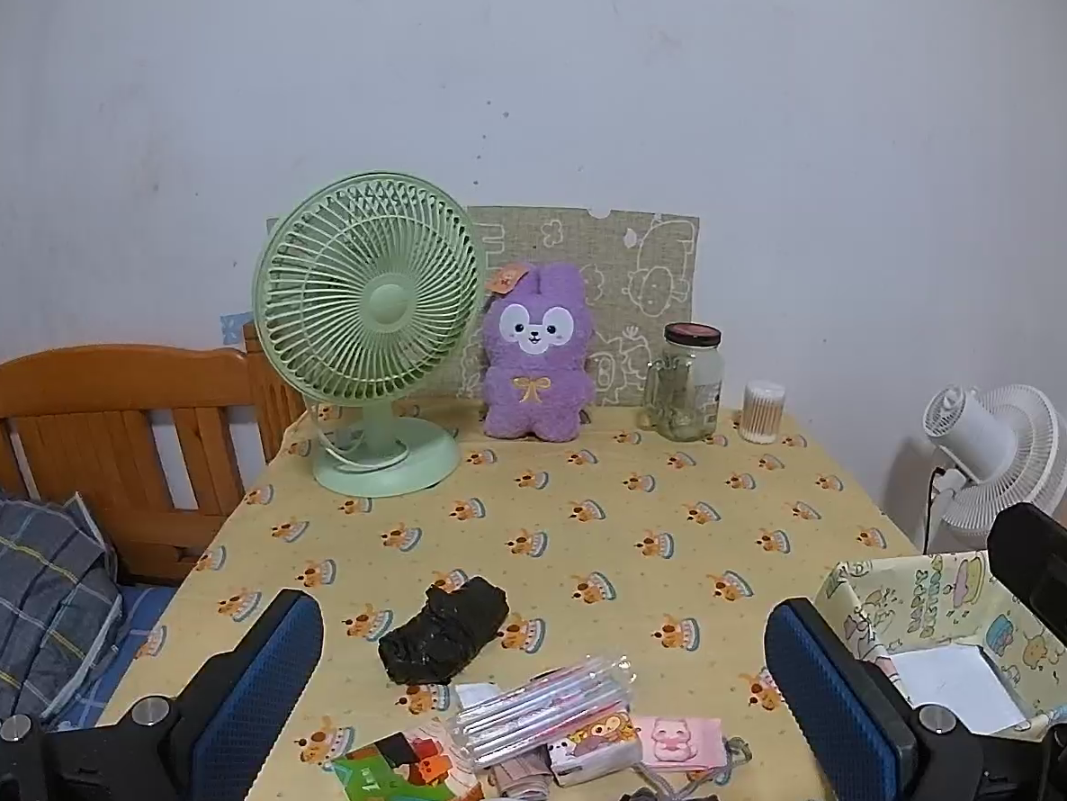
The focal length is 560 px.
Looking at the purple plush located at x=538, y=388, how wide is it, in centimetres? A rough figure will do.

12

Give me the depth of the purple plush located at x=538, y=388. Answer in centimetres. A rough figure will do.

66

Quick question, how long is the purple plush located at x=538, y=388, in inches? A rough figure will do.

9

